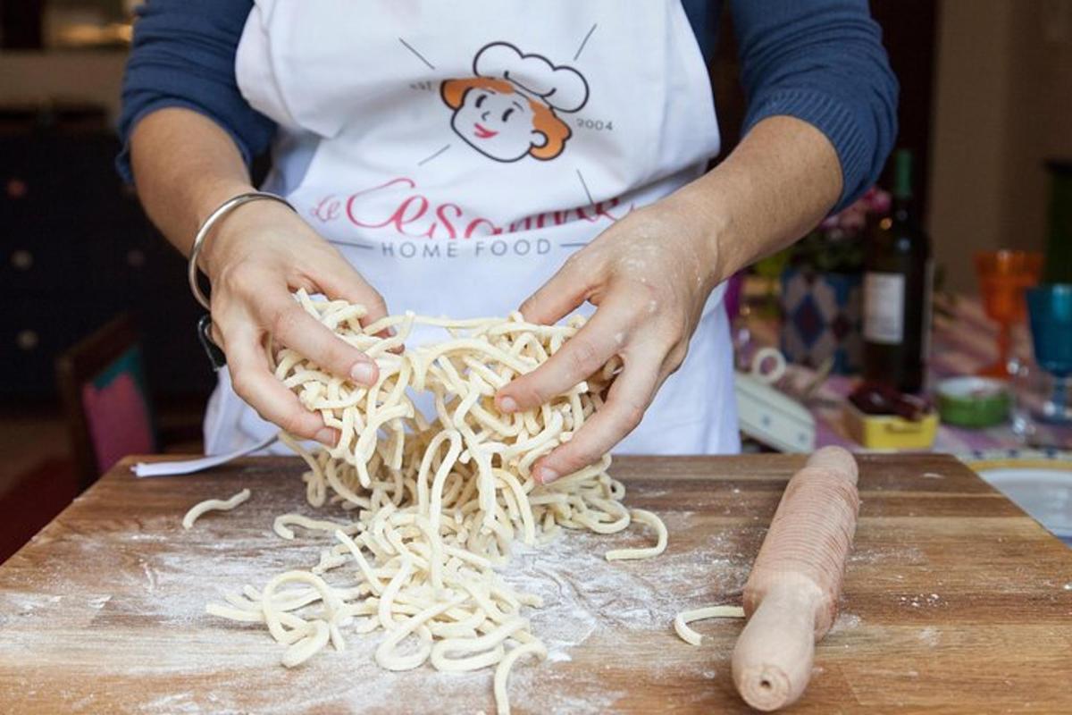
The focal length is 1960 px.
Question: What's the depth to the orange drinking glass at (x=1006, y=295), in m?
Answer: ~2.23 m

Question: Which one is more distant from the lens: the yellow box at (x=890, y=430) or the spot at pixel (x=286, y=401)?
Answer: the yellow box at (x=890, y=430)

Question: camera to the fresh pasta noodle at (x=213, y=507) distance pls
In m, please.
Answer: ~1.51 m

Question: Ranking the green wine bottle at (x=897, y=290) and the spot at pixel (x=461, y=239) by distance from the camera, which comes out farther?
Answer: the green wine bottle at (x=897, y=290)

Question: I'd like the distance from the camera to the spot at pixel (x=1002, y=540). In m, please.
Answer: ~1.43 m

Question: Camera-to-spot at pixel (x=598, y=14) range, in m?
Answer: ~1.58 m

